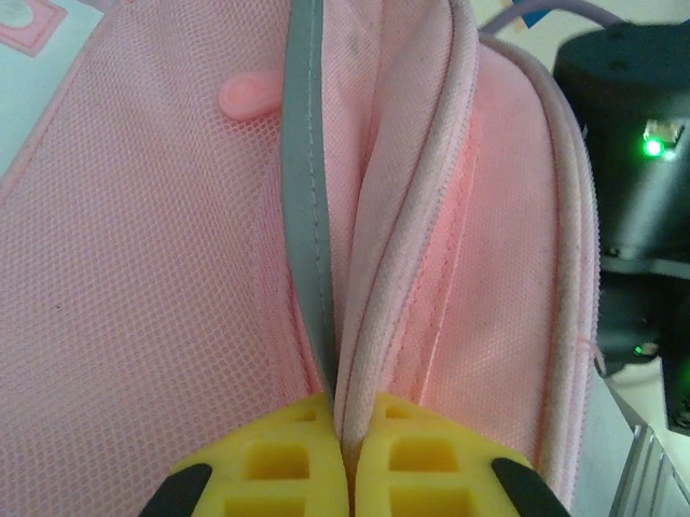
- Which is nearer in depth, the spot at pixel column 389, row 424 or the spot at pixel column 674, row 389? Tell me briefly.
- I'd say the spot at pixel column 389, row 424.
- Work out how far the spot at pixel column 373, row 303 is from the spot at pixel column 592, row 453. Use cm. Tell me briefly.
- They're about 58.5 centimeters apart.
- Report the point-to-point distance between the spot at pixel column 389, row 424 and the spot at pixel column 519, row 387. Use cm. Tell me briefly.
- Close to 3.9 centimeters.
